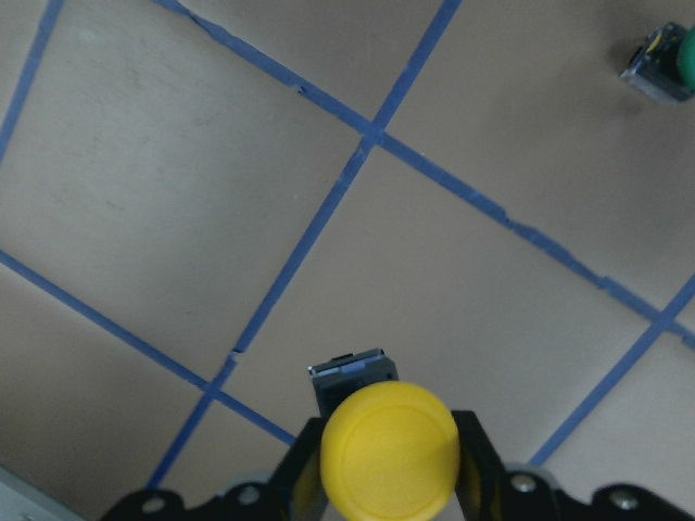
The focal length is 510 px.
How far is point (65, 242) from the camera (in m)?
0.40
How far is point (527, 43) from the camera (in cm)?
31.8
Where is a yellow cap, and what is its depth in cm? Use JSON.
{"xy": [389, 444], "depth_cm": 13.8}
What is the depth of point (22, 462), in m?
0.46
